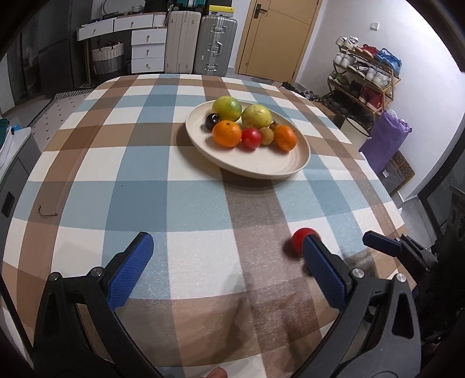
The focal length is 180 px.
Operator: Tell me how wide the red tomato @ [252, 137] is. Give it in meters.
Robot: 0.030 meters
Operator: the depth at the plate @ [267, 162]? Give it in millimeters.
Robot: 261 millimeters
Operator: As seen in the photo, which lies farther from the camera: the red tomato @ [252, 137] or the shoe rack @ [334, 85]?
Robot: the shoe rack
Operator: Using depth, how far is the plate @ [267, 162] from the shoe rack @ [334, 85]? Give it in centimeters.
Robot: 181.4 centimeters
